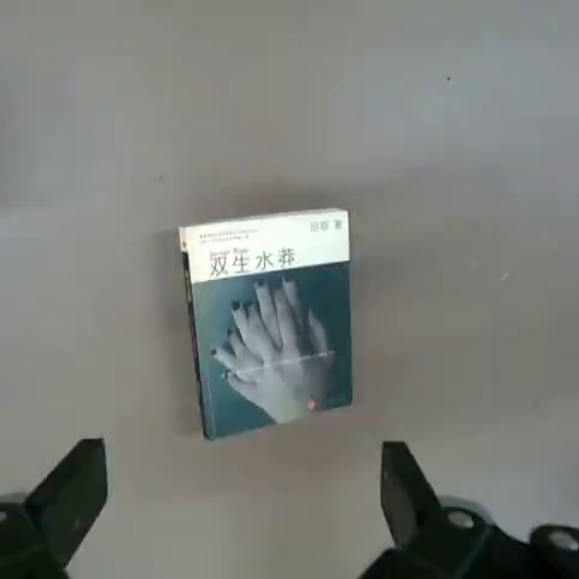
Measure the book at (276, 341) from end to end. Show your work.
Physical size ≈ 21.2 cm
Edge pixels: (262, 216), (286, 421)
Size in pixels = sqrt((286 - 262)^2 + (421 - 216)^2) = 206 px
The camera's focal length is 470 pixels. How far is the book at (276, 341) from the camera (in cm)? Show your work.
Distance = focal length * physical size / size in pixels = 470 * 21.2 / 206 = 48.4 cm
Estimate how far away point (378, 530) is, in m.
0.57
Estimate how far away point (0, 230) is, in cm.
41.3
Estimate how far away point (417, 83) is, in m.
0.46
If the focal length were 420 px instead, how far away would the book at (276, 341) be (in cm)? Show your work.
Distance = focal length * physical size / size in pixels = 420 * 21.2 / 206 = 43.2 cm
